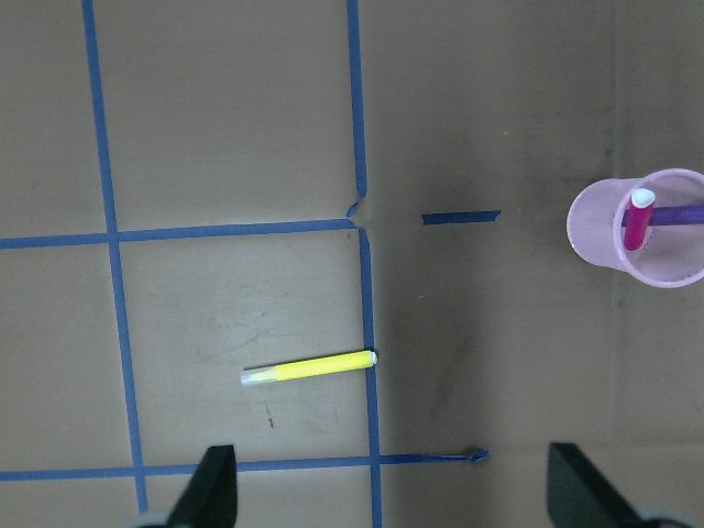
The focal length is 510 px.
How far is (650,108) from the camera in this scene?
0.470 meters

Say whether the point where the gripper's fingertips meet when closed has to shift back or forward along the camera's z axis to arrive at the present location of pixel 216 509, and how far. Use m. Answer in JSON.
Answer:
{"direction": "back", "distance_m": 0.038}

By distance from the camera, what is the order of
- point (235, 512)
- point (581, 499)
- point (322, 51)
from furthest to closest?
1. point (322, 51)
2. point (235, 512)
3. point (581, 499)

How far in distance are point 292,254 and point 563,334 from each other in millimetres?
276

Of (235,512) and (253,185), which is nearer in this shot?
(235,512)

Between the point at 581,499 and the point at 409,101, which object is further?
the point at 409,101

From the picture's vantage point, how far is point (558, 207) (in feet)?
1.581

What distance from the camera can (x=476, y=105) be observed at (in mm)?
471

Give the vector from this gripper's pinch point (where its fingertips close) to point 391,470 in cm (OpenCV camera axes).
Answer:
(2.3, 15.1, 35.5)

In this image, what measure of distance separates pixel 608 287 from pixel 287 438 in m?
0.349

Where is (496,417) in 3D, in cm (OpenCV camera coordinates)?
(14.0, 15.4, 50.8)

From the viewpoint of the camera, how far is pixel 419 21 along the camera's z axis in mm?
462

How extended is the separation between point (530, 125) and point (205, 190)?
31.1 centimetres

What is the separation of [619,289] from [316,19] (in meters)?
0.383

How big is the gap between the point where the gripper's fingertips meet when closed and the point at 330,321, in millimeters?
339

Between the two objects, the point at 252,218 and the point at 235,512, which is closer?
the point at 235,512

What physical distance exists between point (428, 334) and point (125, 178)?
1.069 feet

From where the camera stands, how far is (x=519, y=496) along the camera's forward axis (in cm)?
51.8

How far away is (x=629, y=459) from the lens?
51.2 cm

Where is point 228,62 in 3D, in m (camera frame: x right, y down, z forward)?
(-0.118, -0.185, 0.468)

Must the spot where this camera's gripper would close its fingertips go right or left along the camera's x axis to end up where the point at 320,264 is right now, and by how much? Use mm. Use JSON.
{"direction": "left", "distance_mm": 46}

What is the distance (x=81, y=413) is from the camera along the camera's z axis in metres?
0.511

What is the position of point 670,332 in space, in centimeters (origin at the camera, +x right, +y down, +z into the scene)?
(30.7, 6.8, 49.6)

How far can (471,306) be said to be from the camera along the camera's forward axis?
49.4 centimetres

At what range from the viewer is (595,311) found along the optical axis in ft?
1.620

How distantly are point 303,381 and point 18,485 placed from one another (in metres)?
0.317

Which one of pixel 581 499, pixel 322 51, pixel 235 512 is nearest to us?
pixel 581 499
